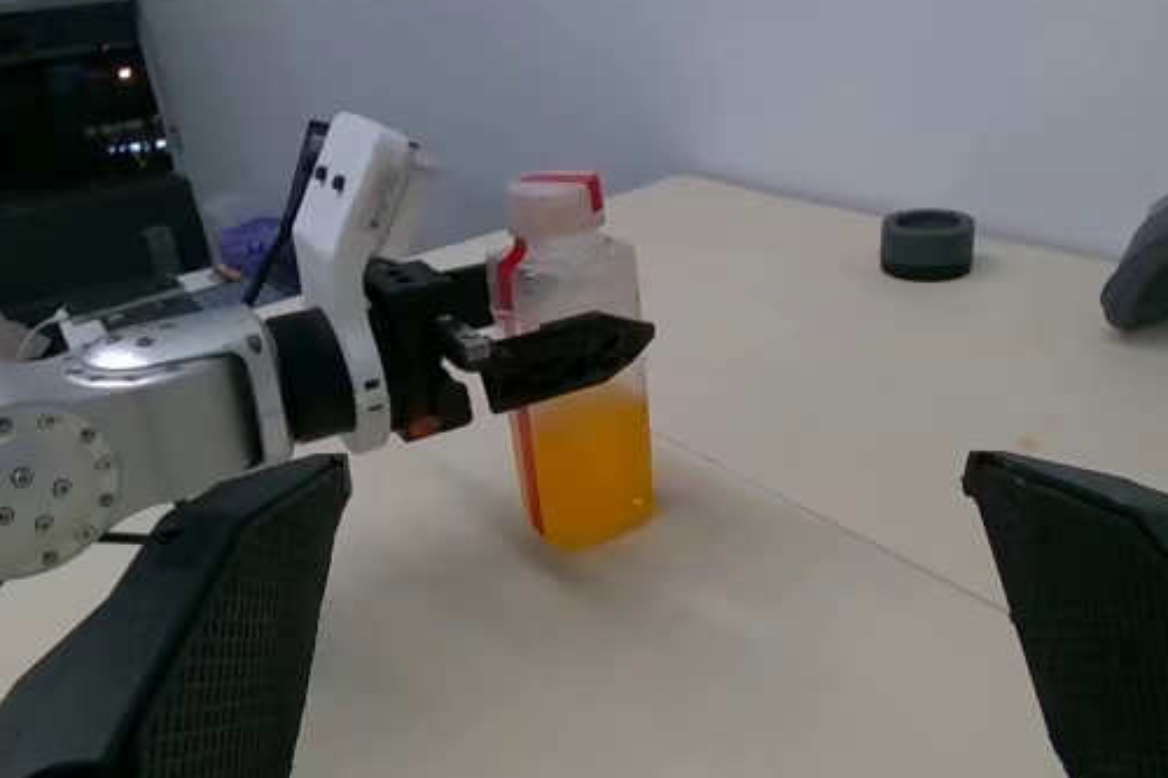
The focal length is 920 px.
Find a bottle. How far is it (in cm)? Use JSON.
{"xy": [585, 466], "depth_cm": 39.2}
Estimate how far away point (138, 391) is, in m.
0.29
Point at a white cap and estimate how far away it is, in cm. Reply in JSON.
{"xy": [547, 202], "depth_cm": 35.1}
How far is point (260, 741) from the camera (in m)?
0.07
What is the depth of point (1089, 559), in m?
0.08
